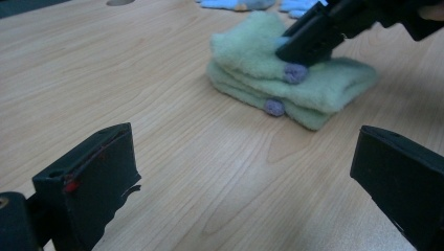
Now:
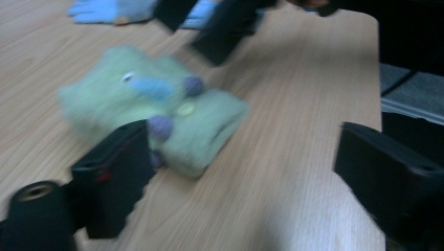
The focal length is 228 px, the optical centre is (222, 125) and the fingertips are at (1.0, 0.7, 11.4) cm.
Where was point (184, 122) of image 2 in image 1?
[315, 74]
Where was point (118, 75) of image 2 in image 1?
[265, 30]
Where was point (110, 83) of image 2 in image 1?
[258, 34]
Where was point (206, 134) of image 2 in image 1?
[340, 83]
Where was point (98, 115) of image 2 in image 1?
[246, 58]
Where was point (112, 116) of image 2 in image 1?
[256, 61]
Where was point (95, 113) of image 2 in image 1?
[243, 56]
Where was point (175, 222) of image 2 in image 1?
[293, 160]
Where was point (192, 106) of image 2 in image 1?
[323, 64]
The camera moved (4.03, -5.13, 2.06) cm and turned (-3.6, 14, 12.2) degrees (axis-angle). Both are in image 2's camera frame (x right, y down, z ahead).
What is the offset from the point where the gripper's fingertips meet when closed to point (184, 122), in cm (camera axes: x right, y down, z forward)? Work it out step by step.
Same point in image 1: (315, 74)
Lens distortion: small
Corrected for the turn = (315, 74) rotated by (3.6, -14, -12.2) degrees = (243, 50)
Shift in y = 50 - 122 = -72 px
Pixels from centre = 50 - 125 = -75 px
Depth = (focal length * move down - pixels from centre * move ahead) / shift = (228 * (-5.13) - (-75) * 2.06) / (-72) = (-1169.64 - (-154.5)) / (-72) = -1015.14 / (-72) = 14.1 cm
Right of the camera = (x - centre x) * depth / focal length = (184 - 222) * 14.1 / 228 = -2.3 cm
Down from the camera = (y - centre y) * depth / focal length = (122 - 125) * 14.1 / 228 = -0.2 cm
From the fingertips = (right, down, depth) - fingertips = (-2.3, -0.2, 14.1) - (1.0, 0.7, 11.4) = (-3.3, -0.9, 2.7) cm
Between the fingers? no
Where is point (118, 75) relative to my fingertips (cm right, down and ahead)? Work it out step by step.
Same point in image 1: (265, 30)
Lens distortion: small
Corrected for the turn = (265, 30) rotated by (3.6, -14, -12.2) degrees = (187, 12)
Shift in x = 187 - 118 = 69 px
Pixels from centre = 187 - 222 = -35 px
Depth = (focal length * move right - pixels from centre * move ahead) / shift = (228 * 4.03 - (-35) * 2.06) / 69 = (918.84 - (-72.1)) / 69 = 990.94 / 69 = 14.4 cm
Right of the camera = (x - centre x) * depth / focal length = (118 - 222) * 14.4 / 228 = -6.6 cm
Down from the camera = (y - centre y) * depth / focal length = (75 - 125) * 14.4 / 228 = -3.2 cm
From the fingertips = (right, down, depth) - fingertips = (-6.6, -3.2, 14.4) - (1.0, 0.7, 11.4) = (-7.6, -3.9, 3.0) cm
Between the fingers? no
